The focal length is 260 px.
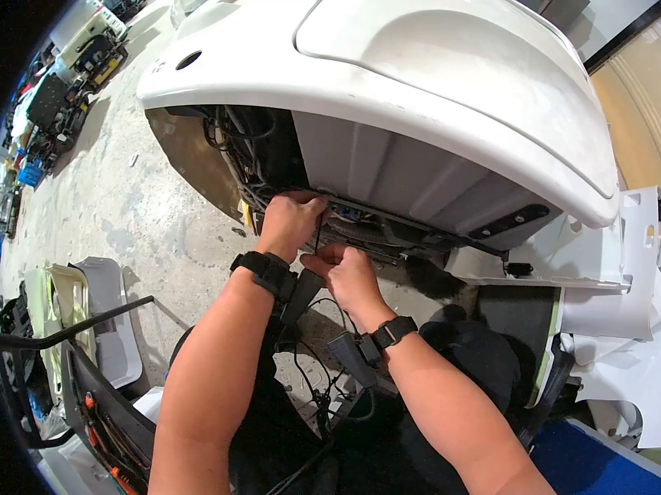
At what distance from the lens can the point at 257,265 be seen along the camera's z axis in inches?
10.02

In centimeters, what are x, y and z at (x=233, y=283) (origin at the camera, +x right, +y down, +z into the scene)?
(-9.9, 3.5, 24.4)

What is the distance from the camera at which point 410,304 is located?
2.389ft

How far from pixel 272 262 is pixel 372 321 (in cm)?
12.8

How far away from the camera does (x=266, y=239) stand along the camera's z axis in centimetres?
27.1

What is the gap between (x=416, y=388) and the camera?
0.753ft

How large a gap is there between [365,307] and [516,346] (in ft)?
1.694

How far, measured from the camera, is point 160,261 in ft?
2.492

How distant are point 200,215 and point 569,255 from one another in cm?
105.6

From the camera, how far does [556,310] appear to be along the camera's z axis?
1.423ft

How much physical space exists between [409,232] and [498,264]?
0.324m

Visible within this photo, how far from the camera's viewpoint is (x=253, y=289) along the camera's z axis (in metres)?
0.246

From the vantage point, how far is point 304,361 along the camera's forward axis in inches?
27.78

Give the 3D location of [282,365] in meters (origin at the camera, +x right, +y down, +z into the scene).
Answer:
(-0.159, 0.360, 0.719)

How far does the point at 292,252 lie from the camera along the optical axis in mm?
289

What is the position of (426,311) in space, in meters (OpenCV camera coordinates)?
(0.293, 0.197, 0.726)

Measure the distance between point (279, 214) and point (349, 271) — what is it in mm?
106
